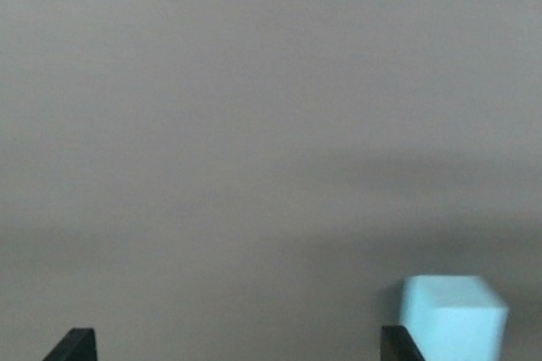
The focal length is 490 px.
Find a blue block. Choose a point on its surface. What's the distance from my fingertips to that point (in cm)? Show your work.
Where the fingertips would meet: pixel (240, 358), depth ≈ 16.4 cm
Blue block: pixel (452, 313), depth ≈ 40.4 cm
Forward = object depth − fingertip depth = 40.4 − 16.4 = 24.0 cm
Right of the fingertips ≈ 16.2 cm
Down from the fingertips ≈ 5.4 cm
Total distance = √(forward² + right² + down²) = √(24.0² + 16.2² + 5.4²) = 29.5 cm
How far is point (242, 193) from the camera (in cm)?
42.9
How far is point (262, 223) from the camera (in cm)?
43.6
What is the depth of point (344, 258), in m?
0.447
